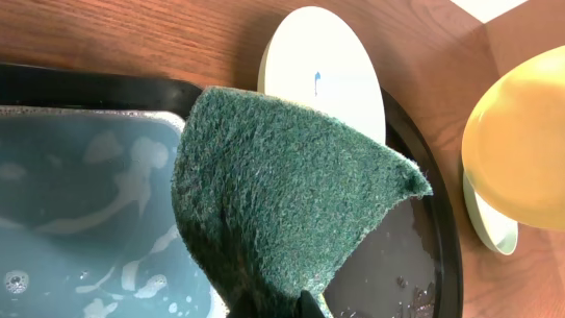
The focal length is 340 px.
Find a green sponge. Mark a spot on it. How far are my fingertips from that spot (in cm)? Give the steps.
Where the fingertips would meet: at (271, 308), depth ≈ 9.5 cm
Green sponge: at (287, 187), depth ≈ 8.9 cm
Ahead = object depth - fingertip depth = 8.9 - 9.5 = -0.6 cm
Right of the fingertips ≈ 0.4 cm
Down from the fingertips ≈ -3.4 cm
Distance = √(ahead² + right² + down²) = √((-0.6)² + 0.4² + (-3.4)²) = 3.5 cm
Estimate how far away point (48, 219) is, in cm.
18.1
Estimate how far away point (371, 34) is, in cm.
46.9
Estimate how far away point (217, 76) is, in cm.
28.7
